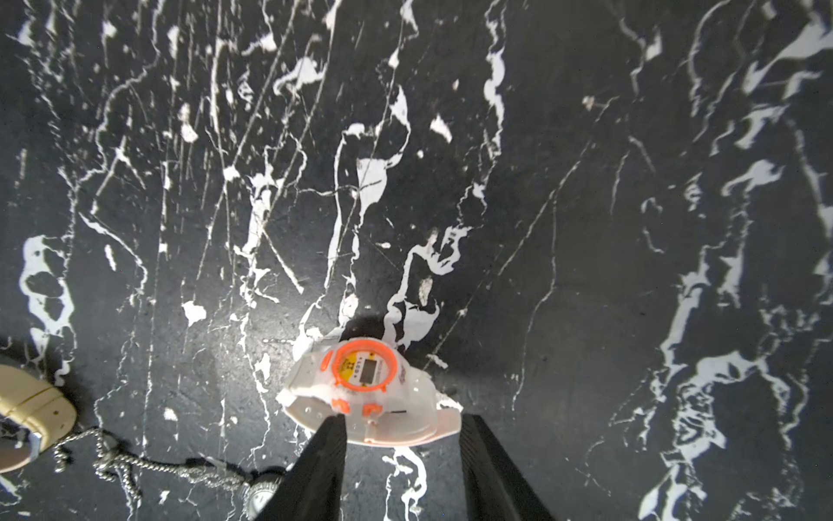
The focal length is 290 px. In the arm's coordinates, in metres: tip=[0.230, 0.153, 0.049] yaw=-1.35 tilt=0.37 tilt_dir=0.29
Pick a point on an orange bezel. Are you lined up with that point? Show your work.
Orange bezel: at (365, 383)
Spot straight below the gripper: (409, 400)
Gap right in the picture ~ -0.017 m
Gap up in the picture ~ 0.008 m
Picture right, in the arm's axes = (cos(yaw), sin(yaw)) = (cos(-1.35), sin(-1.35)) = (0.219, -0.976)
Picture up, in the arm's axes = (-sin(yaw), cos(yaw)) = (0.976, 0.219)
Move = gap right * picture right + gap up * picture up = -0.017 * (0.219, -0.976) + 0.008 * (0.976, 0.219) = (0.004, 0.018) m
Target = tip + move = (0.230, 0.153) + (0.004, 0.018) = (0.234, 0.171) m
Distance to move = sqrt(0.004**2 + 0.018**2) = 0.018 m
Lined up (within 0.02 m)? 0.018 < 0.02, so yes
